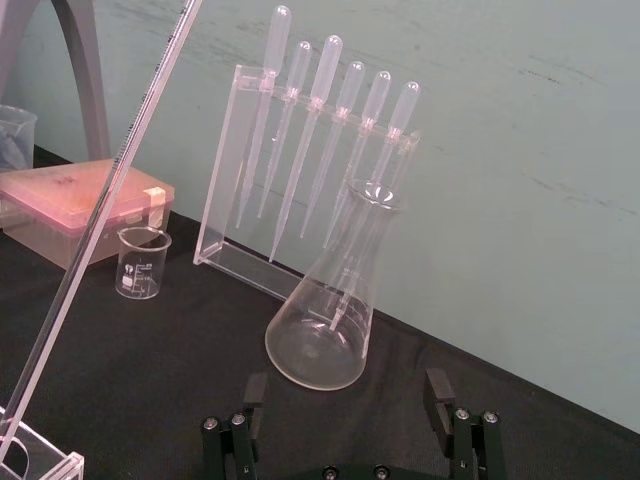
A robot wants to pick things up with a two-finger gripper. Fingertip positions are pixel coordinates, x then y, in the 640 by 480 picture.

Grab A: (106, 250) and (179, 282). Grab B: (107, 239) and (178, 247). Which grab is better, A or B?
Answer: A

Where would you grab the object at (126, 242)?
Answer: [[101, 261], [179, 269]]

